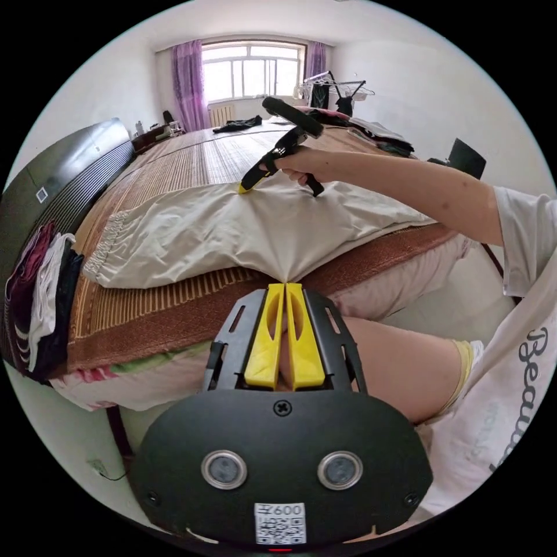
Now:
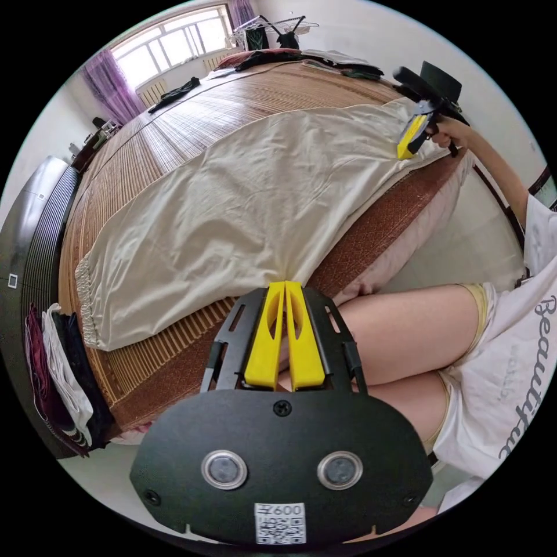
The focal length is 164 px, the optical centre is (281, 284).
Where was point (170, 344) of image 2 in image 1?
[158, 300]
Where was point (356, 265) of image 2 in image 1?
[336, 282]
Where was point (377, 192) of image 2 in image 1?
[369, 237]
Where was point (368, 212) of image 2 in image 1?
[357, 249]
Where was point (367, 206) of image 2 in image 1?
[357, 245]
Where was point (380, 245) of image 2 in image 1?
[362, 275]
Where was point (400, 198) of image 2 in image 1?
[389, 245]
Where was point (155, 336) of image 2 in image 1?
[149, 292]
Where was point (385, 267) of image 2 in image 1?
[365, 296]
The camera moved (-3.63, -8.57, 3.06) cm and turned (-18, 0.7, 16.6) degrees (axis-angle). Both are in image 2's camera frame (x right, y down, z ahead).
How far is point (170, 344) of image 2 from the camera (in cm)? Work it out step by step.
Same point in image 1: (158, 300)
Lens distortion: too large to triangulate
Depth ≈ 23.0 cm
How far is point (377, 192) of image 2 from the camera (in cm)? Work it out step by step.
Same point in image 1: (369, 237)
Lens distortion: too large to triangulate
Depth ≈ 25.2 cm
